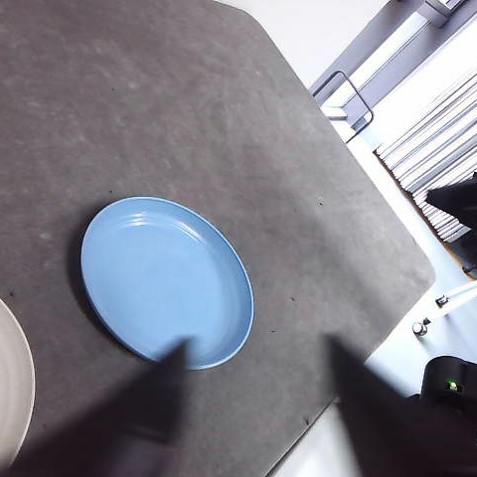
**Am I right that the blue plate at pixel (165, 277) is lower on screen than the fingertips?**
No.

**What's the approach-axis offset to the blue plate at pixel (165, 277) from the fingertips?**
33.2 cm forward.

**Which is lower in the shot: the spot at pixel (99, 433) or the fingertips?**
The spot at pixel (99, 433) is lower in the shot.

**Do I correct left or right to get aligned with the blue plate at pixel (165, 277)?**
Confirmed: left.

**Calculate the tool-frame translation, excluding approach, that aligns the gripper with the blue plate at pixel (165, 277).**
Go 10.2 cm left and 13.6 cm down.

